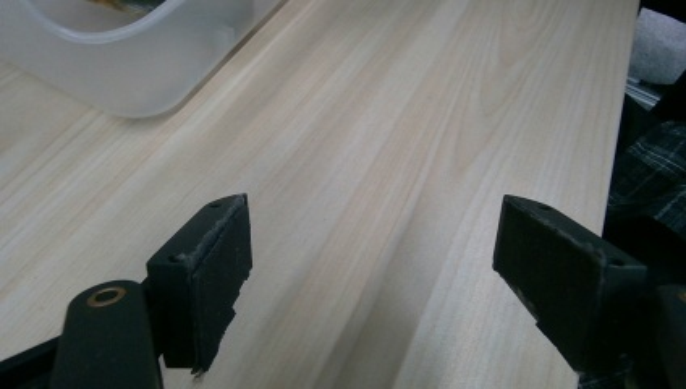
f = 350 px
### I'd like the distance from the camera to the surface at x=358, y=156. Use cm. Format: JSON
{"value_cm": 16.2}

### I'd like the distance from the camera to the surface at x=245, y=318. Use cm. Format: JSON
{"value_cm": 12.5}

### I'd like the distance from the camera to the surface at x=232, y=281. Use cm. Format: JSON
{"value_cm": 7.9}

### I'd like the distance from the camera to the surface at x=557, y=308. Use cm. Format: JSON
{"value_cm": 6.5}

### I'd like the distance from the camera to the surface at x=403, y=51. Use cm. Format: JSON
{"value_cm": 19.8}

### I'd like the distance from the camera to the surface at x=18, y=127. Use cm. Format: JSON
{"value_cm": 14.8}

